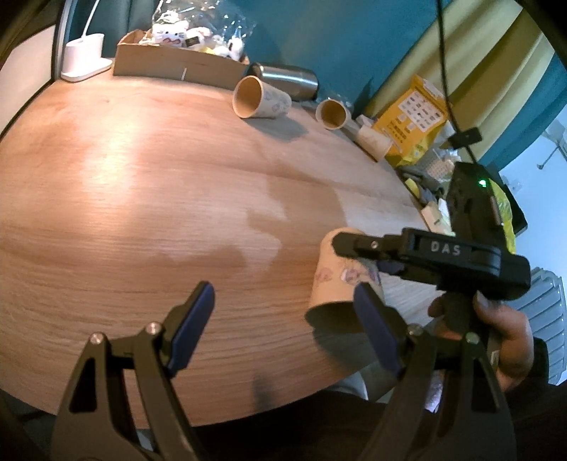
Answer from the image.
In this photo, of the spot at column 134, row 278 and the spot at column 122, row 149, the one closer to the camera is the spot at column 134, row 278.
The spot at column 416, row 330 appears at a camera distance of 69 mm.
The image puts the spot at column 406, row 127 at a depth of 475 mm.
The spot at column 394, row 104 and the spot at column 122, row 149 are 653 mm apart.
